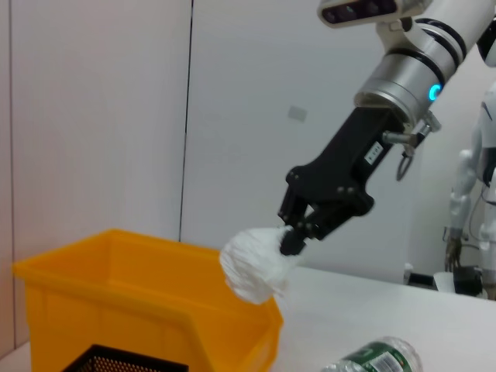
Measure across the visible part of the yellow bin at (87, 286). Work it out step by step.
True size ~ 23.0 cm
Edges: (26, 301), (273, 301)
Apparent size = 273 - 26 = 247 px
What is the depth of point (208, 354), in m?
0.356
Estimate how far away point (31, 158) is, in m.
0.485
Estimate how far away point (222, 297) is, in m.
0.491
